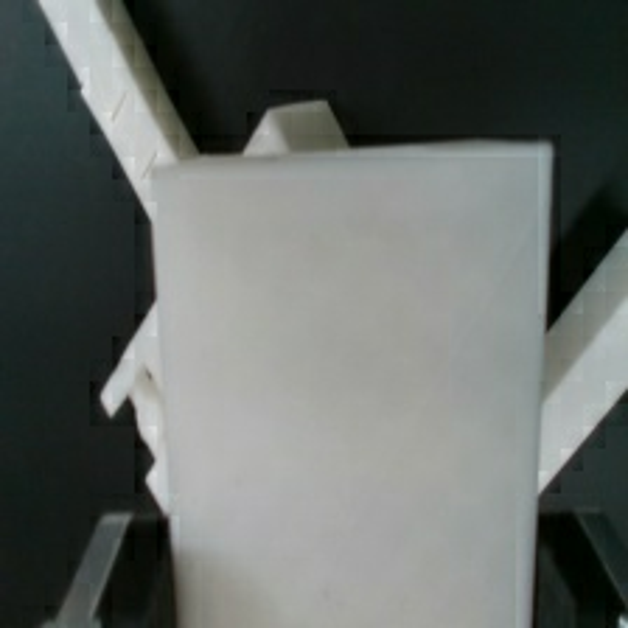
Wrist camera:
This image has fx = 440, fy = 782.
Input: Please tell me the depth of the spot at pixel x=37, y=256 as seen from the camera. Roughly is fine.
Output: 0.25 meters
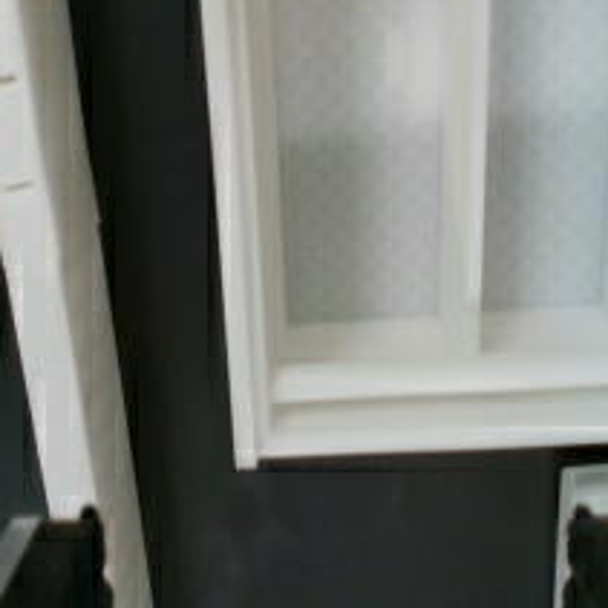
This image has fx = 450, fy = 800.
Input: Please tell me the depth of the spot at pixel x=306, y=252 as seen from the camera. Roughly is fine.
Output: 0.18 meters
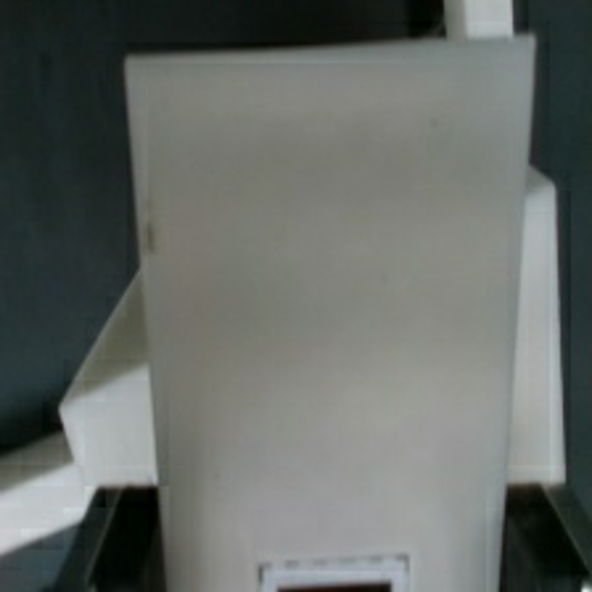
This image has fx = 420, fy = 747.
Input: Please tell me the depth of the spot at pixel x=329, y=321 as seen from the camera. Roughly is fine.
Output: 0.07 meters
